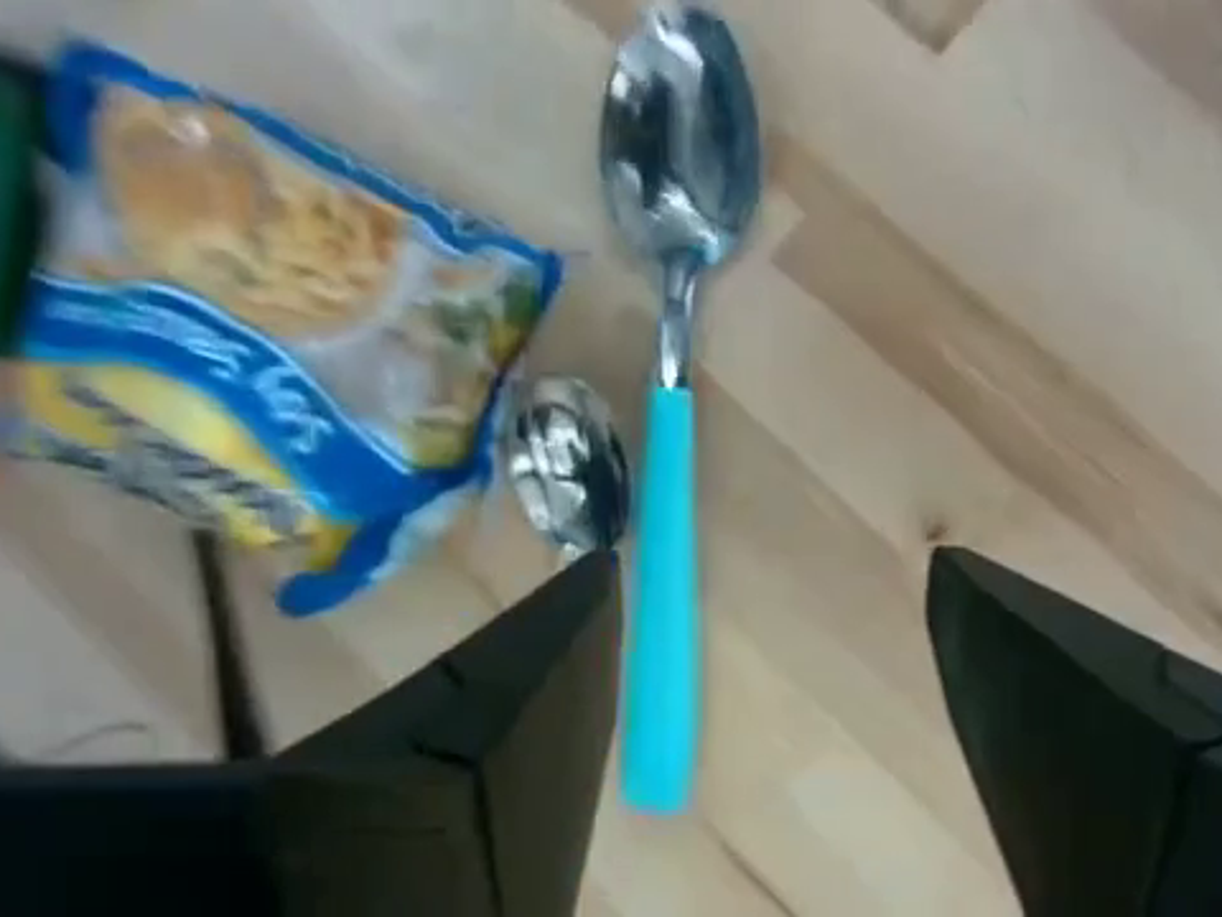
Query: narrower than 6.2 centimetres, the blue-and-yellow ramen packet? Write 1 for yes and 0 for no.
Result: 0
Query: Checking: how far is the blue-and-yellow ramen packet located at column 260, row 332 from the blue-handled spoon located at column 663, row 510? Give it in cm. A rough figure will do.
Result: 10 centimetres
